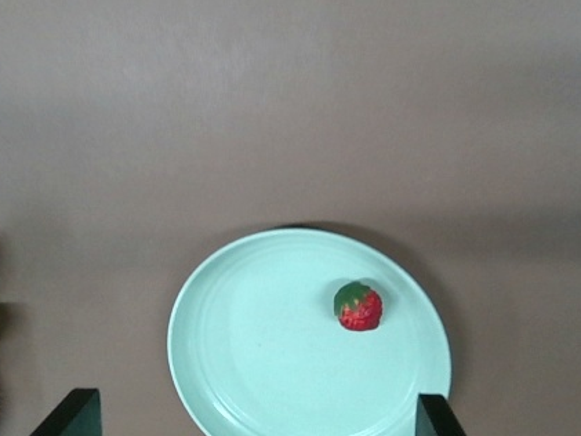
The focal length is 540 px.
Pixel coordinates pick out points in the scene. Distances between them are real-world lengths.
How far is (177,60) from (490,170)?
0.216 meters

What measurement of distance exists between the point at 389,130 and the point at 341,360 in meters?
0.168

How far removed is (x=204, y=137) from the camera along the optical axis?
1.204 feet

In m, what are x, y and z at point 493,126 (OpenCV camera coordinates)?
(0.125, -0.057, 0.329)

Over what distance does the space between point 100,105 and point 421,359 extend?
286 mm

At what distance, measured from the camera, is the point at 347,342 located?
38.3cm

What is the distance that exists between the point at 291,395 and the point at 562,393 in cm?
19.1

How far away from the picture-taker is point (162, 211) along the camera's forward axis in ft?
1.276

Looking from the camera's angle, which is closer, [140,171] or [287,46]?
[287,46]

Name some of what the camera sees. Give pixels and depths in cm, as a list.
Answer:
- plate (262, 369): 40.3 cm

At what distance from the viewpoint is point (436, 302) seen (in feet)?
1.204

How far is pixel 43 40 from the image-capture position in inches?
14.54

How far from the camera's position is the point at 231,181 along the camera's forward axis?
0.372 meters

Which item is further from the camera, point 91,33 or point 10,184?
point 10,184

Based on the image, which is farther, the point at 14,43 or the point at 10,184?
the point at 10,184

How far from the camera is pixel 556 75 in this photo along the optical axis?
0.315 m

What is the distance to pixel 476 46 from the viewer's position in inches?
12.55

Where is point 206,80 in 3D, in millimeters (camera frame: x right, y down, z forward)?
(-56, -91, 356)
